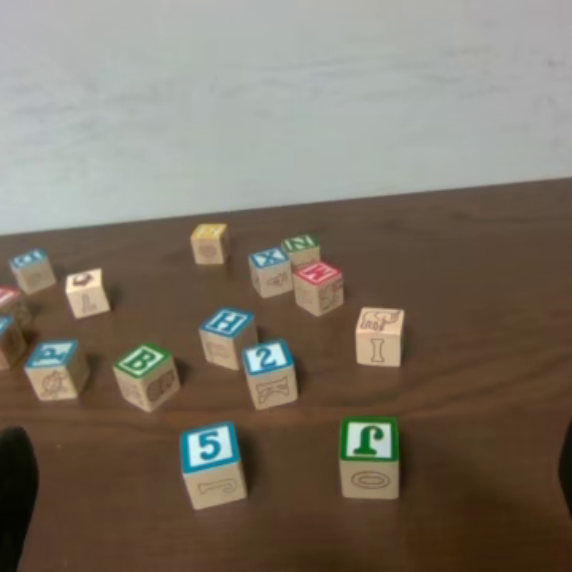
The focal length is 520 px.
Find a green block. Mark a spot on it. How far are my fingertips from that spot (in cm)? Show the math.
Where the fingertips would meet: at (288, 473), depth ≈ 9.5 cm
Green block: at (369, 434), depth ≈ 27.3 cm
Ahead = object depth - fingertip depth = 27.3 - 9.5 = 17.8 cm
Right of the fingertips ≈ 4.3 cm
Down from the fingertips ≈ 4.5 cm
Straight-line distance = √(ahead² + right² + down²) = √(17.8² + 4.3² + 4.5²) = 18.9 cm
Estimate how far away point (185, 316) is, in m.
0.441
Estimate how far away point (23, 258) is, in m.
0.499
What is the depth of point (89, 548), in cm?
26.6
